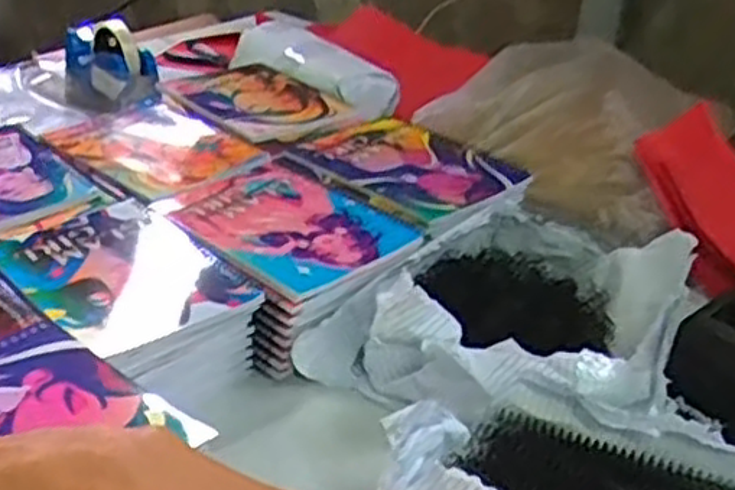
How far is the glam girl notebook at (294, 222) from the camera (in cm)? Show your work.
Edge pixels: (168, 212), (420, 241)
Actual span ~ 22.0 cm
Span in the image = sqrt((420 - 168)**2 + (241 - 212)**2) = 254 px
Focal length ~ 900 px
Depth = focal length * actual span / span in the image = 900 * 22.0 / 254 = 78.0 cm
